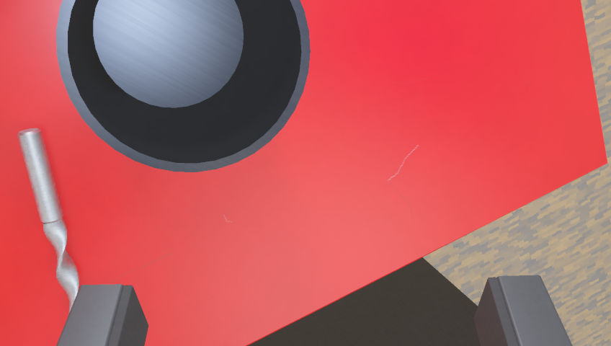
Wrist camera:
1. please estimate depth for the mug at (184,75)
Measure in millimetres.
272
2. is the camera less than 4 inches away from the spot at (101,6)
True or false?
false
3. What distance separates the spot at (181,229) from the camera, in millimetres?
298
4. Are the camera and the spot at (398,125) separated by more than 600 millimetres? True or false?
false
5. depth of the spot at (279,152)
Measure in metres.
0.301
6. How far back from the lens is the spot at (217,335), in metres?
0.322
